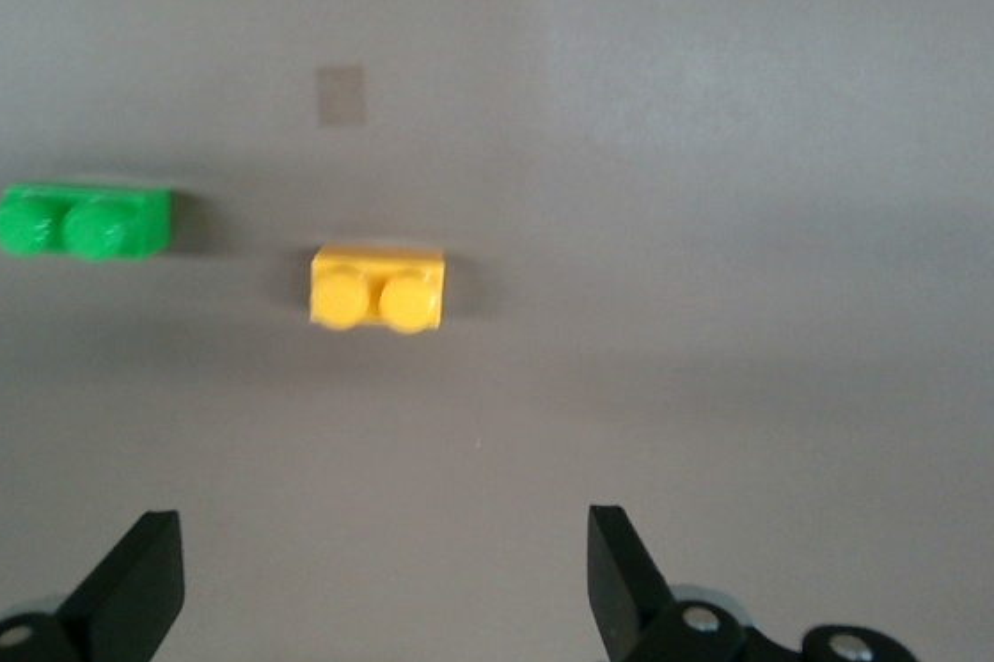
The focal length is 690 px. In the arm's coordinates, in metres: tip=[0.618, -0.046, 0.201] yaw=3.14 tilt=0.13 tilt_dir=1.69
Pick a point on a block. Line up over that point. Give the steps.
Block: pixel (387, 288)
Where the gripper would land: (403, 325)
Error right in the image ≈ -0.007 m
Error up in the image ≈ 0.017 m
Image right, in the arm's axes = (cos(yaw), sin(yaw)) = (cos(3.14), sin(3.14)) = (-1.000, 0.002)
Image up, in the arm's axes = (-sin(yaw), cos(yaw)) = (-0.002, -1.000)
Move = error right × image right + error up × image up = -0.007 × (-1.000, 0.002) + 0.017 × (-0.002, -1.000) = (0.007, -0.017) m
Goal = tip + move = (0.618, -0.046) + (0.007, -0.017) = (0.625, -0.063) m
Length of the move = √(0.007² + (-0.017)²) = 0.018 m
Lined up to begin with (within 0.02 m)? 0.018 < 0.02, so yes
